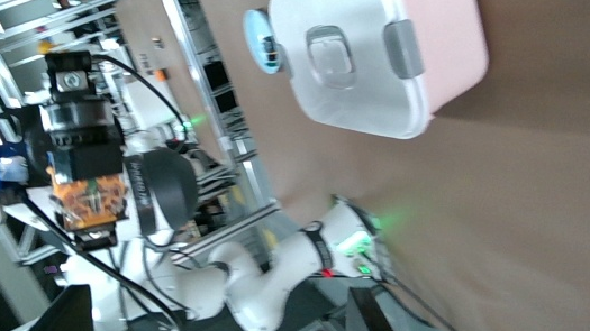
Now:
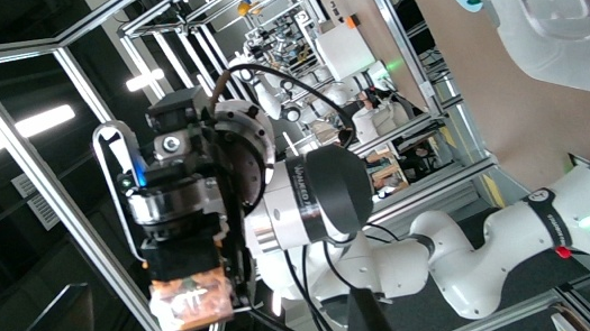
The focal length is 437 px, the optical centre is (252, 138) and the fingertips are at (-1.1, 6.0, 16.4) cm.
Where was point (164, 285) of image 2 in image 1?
[72, 185]
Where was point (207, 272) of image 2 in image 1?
[110, 177]
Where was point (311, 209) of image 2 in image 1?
[146, 201]
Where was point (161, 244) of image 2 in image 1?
[68, 148]
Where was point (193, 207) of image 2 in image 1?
[100, 121]
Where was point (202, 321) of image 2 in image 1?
[101, 220]
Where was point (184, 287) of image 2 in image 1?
[88, 189]
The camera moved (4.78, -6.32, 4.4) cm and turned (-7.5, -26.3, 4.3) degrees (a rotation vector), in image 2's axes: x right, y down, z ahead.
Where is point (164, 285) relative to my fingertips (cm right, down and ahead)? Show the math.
In image 1: (72, 185)
Lens distortion: small
Without the rotation = (72, 185) rotated by (7.5, 26.3, -4.3) degrees = (284, 130)
Shift in y = 130 - 285 = -155 px
Pixels from centre = 130 - 138 = -8 px
Depth = (focal length * move down - pixels from centre * move ahead) / shift = (437 * (-6.32) - (-8) * 4.4) / (-155) = (-2761.84 - (-35.2)) / (-155) = -2726.64 / (-155) = 17.6 cm
Right of the camera = (x - centre x) * depth / focal length = (164 - 252) * 17.6 / 437 = -3.5 cm
Down from the camera = (y - centre y) * depth / focal length = (285 - 138) * 17.6 / 437 = 5.9 cm
From the fingertips = (right, down, depth) - fingertips = (-3.5, 5.9, 17.6) - (-1.1, 6.0, 16.4) = (-2.4, -0.1, 1.2) cm
Between the fingers? maybe
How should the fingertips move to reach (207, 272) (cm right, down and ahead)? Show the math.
In image 1: (110, 177)
Lens distortion: small
Without the rotation = (110, 177) rotated by (7.5, 26.3, -4.3) degrees = (317, 121)
Shift in y = 121 - 272 = -151 px
Pixels from centre = 121 - 138 = -17 px
Depth = (focal length * move down - pixels from centre * move ahead) / shift = (437 * (-6.32) - (-17) * 4.4) / (-151) = (-2761.84 - (-74.8)) / (-151) = -2687.04 / (-151) = 17.8 cm
Right of the camera = (x - centre x) * depth / focal length = (207 - 252) * 17.8 / 437 = -1.8 cm
Down from the camera = (y - centre y) * depth / focal length = (272 - 138) * 17.8 / 437 = 5.5 cm
From the fingertips = (right, down, depth) - fingertips = (-1.8, 5.5, 17.8) - (-1.1, 6.0, 16.4) = (-0.7, -0.5, 1.4) cm
Between the fingers? maybe
